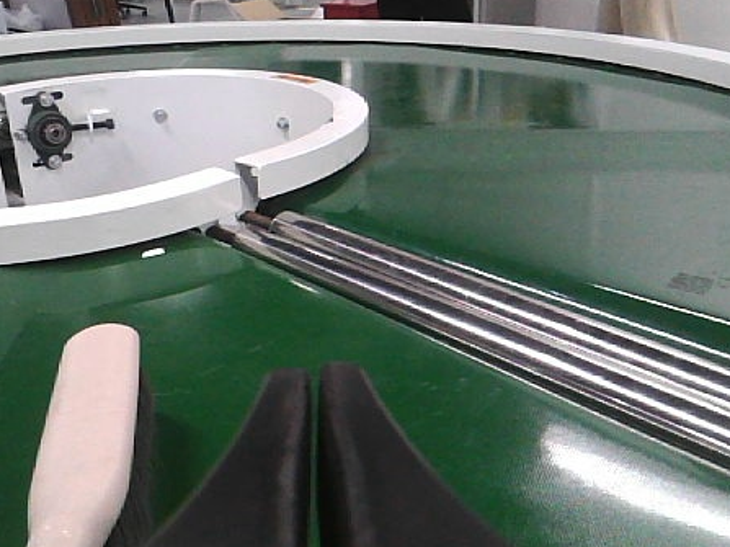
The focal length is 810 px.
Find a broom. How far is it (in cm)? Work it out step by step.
Location: (87, 446)
Endpoints: (32, 477), (146, 510)
Span in pixels = √((146 - 32)² + (510 - 477)²) = 119 px
Real span ≈ 4.5 cm
Depth = focal length · real span / span in pixels = 810 · 4.5 / 119 = 30.6 cm
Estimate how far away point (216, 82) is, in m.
1.129
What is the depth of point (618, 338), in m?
0.486
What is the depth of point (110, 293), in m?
0.573
